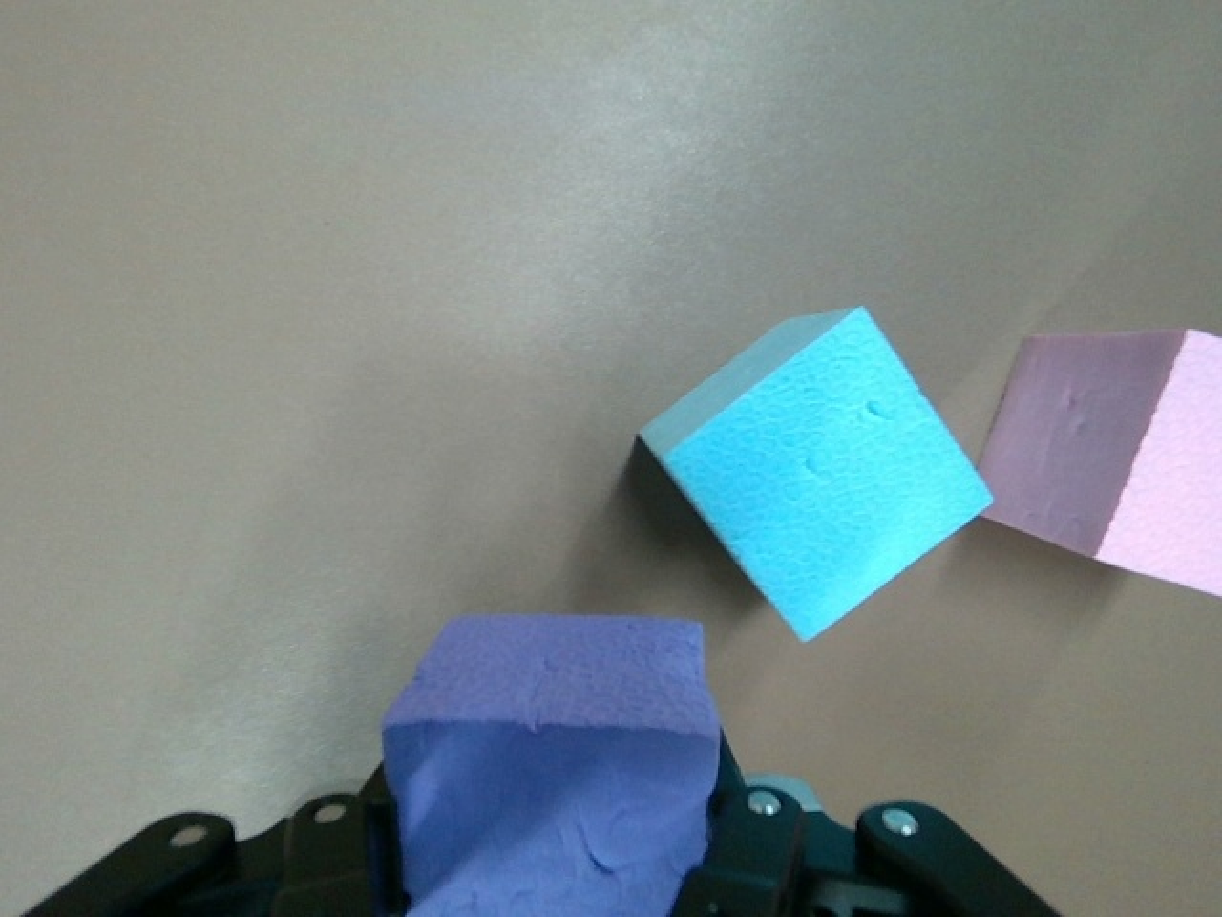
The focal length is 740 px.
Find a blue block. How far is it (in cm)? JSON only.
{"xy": [816, 472], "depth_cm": 17.6}
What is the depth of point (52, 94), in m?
0.21
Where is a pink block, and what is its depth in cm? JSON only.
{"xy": [1119, 451], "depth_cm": 19.4}
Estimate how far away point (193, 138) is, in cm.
21.2
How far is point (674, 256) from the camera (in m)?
0.22
